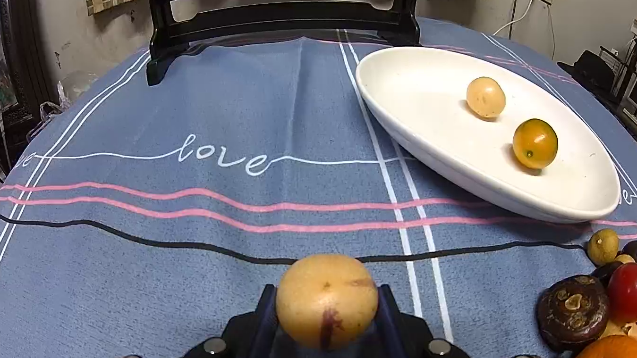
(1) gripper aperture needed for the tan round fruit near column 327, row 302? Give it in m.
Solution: 0.037 m
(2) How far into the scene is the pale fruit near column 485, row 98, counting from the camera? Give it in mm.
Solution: 214 mm
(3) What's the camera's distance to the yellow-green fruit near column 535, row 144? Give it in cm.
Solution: 16.3 cm
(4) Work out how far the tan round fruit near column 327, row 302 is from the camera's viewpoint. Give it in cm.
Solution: 9.7 cm
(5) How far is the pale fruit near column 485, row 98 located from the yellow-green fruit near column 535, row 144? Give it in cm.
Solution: 7.4 cm
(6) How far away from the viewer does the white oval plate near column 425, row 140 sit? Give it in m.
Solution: 0.146 m
